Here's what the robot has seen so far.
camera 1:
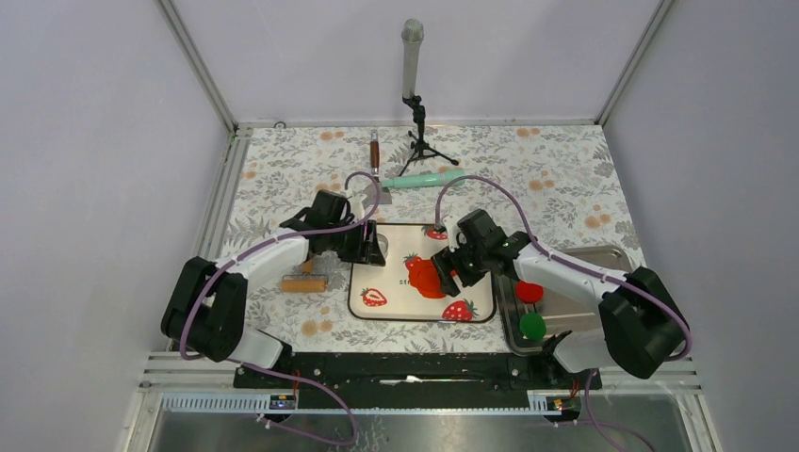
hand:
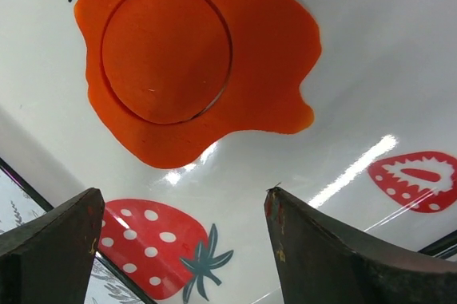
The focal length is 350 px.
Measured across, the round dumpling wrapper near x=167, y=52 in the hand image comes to 63 millimetres.
